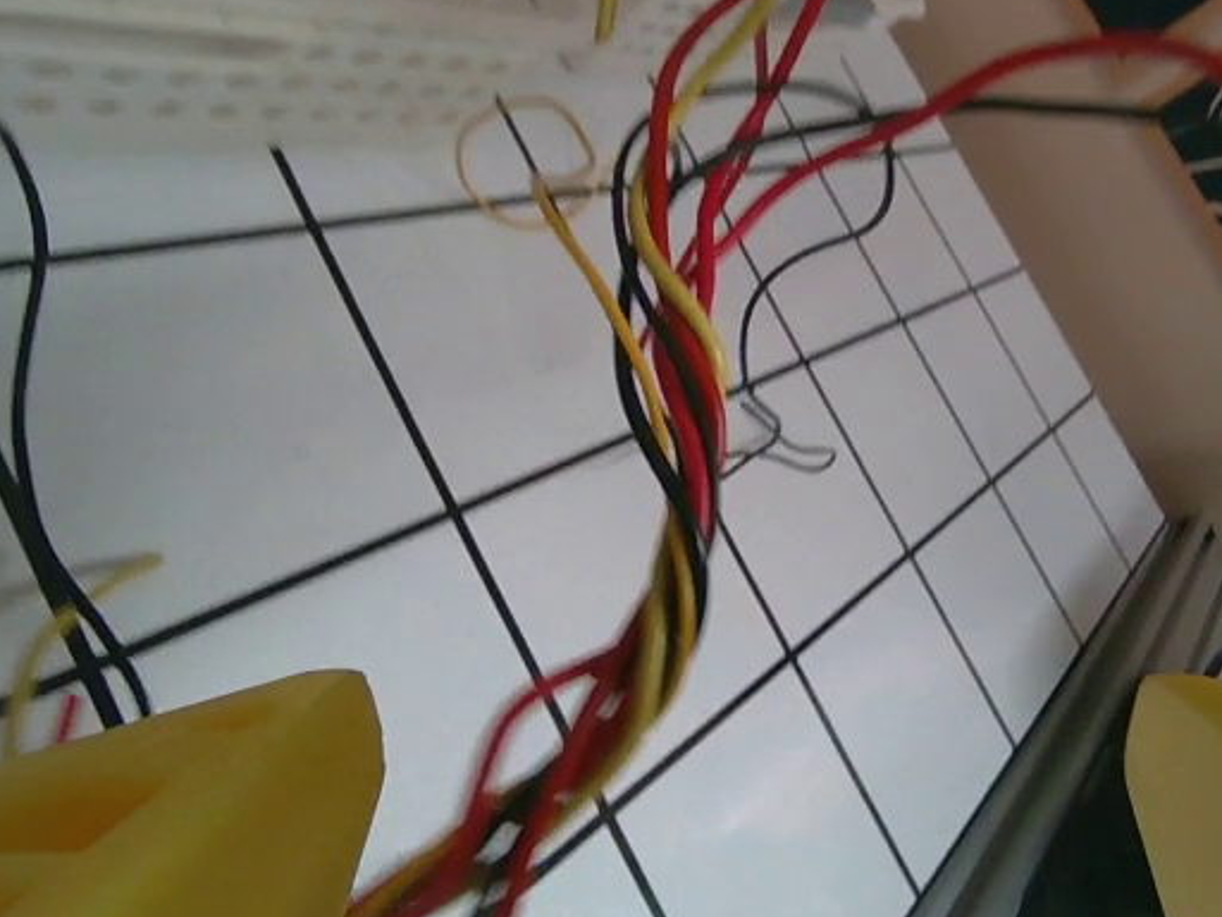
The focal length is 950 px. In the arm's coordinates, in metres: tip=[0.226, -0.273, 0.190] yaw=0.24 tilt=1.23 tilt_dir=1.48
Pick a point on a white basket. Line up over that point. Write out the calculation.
White basket: at (342, 13)
Where the gripper would land: (187, 902)
Gap right in the picture ≈ -0.050 m (as if seen from straight overhead; perspective puts the point's pixel right of the landing spot)
Gap up in the picture ≈ 0.180 m
Picture right, in the arm's axes = (cos(yaw), sin(yaw)) = (cos(0.24), sin(0.24)) = (0.971, 0.238)
Picture up, in the arm's axes = (-sin(yaw), cos(yaw)) = (-0.238, 0.971)
Move = gap right * picture right + gap up * picture up = -0.050 * (0.971, 0.238) + 0.180 * (-0.238, 0.971) = (-0.091, 0.163) m
New position = tip + move = (0.226, -0.273) + (-0.091, 0.163) = (0.135, -0.110) m
Distance to move = sqrt((-0.091)^2 + 0.163^2) = 0.187 m
Lined up before the move (within 0.02 m)? 0.187 >= 0.02, so no
